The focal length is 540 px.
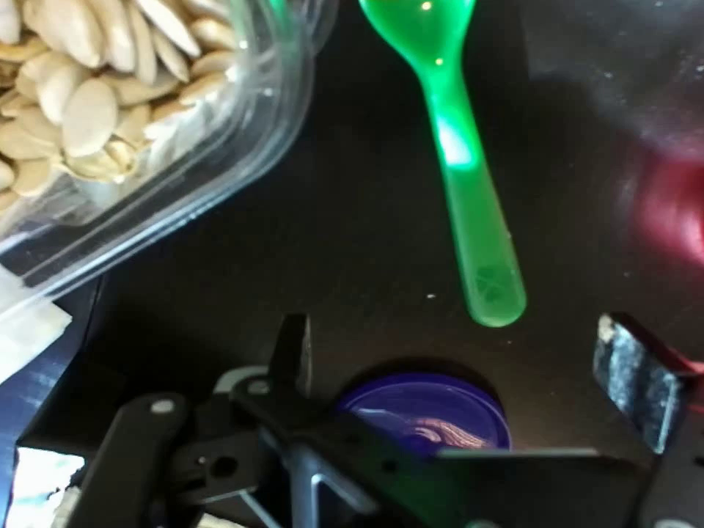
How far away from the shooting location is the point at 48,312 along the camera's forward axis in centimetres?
22.0

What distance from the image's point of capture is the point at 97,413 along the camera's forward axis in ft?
0.725

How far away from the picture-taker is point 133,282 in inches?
8.50

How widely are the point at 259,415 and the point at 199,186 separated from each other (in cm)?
4.9

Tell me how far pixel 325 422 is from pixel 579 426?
197 mm

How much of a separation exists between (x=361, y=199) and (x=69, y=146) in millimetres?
96

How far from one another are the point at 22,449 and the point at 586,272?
0.223m

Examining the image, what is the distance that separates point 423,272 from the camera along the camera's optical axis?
0.209 m

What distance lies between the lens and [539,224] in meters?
0.196

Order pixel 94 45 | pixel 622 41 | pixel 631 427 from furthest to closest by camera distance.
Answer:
pixel 631 427
pixel 622 41
pixel 94 45

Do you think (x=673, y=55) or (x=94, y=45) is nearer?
(x=94, y=45)

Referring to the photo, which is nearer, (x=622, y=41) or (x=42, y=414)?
(x=622, y=41)

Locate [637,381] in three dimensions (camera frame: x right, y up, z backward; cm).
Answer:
(7.3, -3.0, -13.7)

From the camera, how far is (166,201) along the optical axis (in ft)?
0.379

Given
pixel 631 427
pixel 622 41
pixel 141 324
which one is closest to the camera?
pixel 622 41

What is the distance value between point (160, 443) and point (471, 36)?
14.0 centimetres

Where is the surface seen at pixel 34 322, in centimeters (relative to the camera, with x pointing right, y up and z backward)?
(-13.0, -2.4, -22.1)

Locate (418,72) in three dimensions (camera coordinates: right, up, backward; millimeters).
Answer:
(20, 56, -158)

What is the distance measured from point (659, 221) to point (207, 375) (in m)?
0.193

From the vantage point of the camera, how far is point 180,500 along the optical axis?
10.3cm

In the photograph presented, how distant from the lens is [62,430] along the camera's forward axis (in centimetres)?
20.9

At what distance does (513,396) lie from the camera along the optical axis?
243 mm

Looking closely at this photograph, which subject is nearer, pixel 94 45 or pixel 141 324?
pixel 94 45
